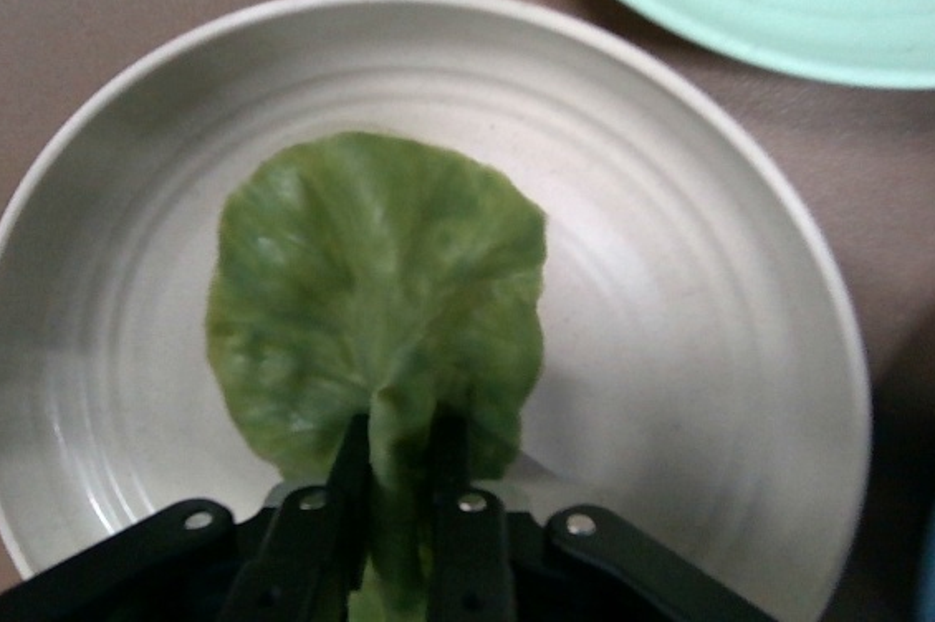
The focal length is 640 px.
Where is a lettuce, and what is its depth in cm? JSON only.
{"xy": [378, 308], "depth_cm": 12.9}
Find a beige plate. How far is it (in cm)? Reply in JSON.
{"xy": [692, 325], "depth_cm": 14.7}
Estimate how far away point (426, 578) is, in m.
0.122
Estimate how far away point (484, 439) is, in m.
0.140
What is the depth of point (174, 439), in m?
0.165
